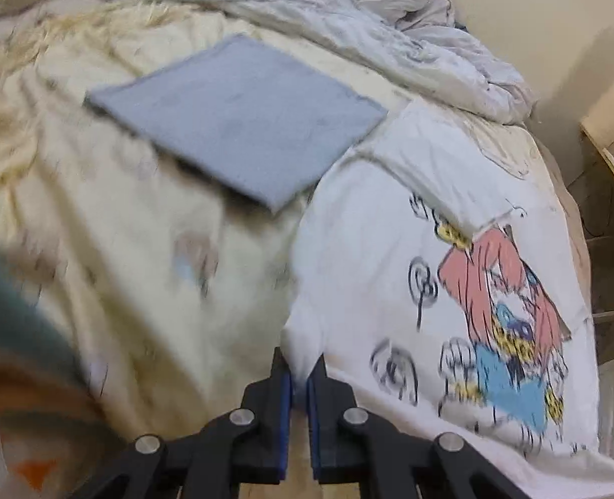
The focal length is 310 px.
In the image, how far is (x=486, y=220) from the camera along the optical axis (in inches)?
15.60

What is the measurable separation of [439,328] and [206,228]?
22.6cm

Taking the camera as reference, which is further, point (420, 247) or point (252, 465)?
point (420, 247)

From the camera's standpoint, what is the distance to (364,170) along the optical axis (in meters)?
0.353

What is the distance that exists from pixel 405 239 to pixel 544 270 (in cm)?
30.7

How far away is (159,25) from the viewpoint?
1.531 feet

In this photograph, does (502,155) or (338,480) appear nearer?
(338,480)

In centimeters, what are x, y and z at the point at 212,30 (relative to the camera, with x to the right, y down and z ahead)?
(-18.6, -45.0, 48.9)

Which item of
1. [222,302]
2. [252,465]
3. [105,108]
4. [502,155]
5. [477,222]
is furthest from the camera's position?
[502,155]

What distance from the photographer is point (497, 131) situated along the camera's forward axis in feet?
2.112

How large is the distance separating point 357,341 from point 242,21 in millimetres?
734

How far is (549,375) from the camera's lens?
0.283 metres

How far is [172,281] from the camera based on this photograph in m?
0.203

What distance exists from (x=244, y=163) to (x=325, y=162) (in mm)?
95

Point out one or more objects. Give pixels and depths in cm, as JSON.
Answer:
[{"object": "folded grey cloth", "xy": [237, 116], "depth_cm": 33.5}, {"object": "white tee", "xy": [397, 243], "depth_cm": 30.3}, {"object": "cream bedding", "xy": [122, 203], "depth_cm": 22.5}]

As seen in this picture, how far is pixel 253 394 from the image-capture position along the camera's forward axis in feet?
0.274

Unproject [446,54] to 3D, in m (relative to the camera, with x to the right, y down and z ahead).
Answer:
(0.357, -0.500, 0.611)

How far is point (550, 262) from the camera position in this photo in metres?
0.418
